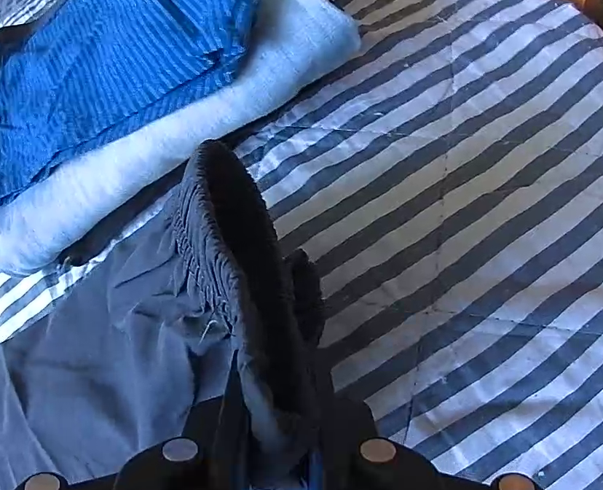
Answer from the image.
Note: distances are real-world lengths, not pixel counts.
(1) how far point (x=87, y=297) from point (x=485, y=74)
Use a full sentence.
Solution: A string stretched from point (x=87, y=297) to point (x=485, y=74) would measure 11.3 inches.
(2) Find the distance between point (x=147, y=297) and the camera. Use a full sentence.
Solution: Measured from the camera, point (x=147, y=297) is 9.5 inches away.
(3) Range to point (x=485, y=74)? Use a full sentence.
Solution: The camera's distance to point (x=485, y=74) comes out to 10.0 inches.
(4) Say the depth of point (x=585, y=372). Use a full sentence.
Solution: From the lens, point (x=585, y=372) is about 6.7 inches away.
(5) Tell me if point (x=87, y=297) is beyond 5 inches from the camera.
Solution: yes
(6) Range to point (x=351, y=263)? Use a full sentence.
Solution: The photo places point (x=351, y=263) at a depth of 9.0 inches.
